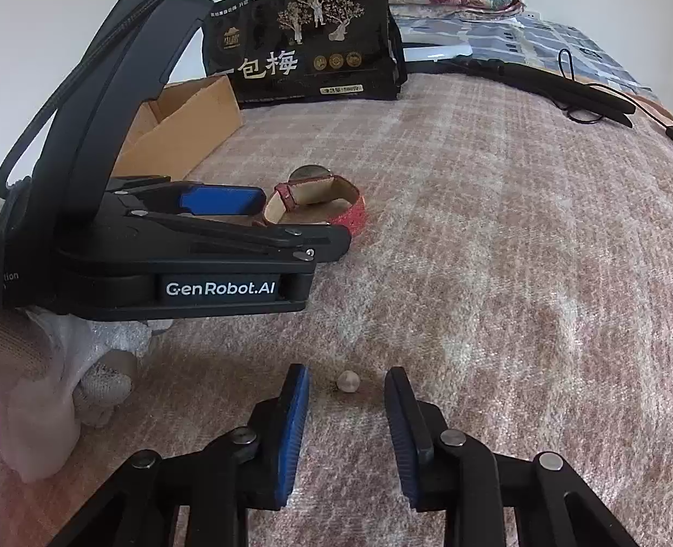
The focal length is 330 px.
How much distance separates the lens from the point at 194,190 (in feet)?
0.579

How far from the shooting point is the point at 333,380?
0.133 m

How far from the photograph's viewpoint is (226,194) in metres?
0.195

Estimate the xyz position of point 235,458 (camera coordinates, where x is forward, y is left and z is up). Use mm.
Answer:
(67, 24, -43)

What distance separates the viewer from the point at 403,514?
0.307 ft

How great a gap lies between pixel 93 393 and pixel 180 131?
0.763 feet

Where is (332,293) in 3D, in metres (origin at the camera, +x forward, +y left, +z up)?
(0.161, 0.002, -0.010)

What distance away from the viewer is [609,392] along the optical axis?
98 mm

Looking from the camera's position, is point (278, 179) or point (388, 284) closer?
point (388, 284)

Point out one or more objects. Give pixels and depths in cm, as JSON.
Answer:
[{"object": "watch", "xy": [323, 203], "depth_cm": 21.0}, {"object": "small pale bead", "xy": [350, 380], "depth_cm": 12.8}]

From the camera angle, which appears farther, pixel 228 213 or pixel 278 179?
pixel 278 179

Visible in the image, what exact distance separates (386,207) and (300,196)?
0.054 metres

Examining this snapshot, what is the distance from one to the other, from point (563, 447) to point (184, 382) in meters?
0.170

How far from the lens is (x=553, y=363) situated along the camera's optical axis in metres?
0.115

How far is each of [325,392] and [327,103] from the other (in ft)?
0.988

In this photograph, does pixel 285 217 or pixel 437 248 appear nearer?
pixel 437 248

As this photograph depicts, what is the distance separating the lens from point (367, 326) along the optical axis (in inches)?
5.75

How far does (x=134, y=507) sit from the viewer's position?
0.046 m
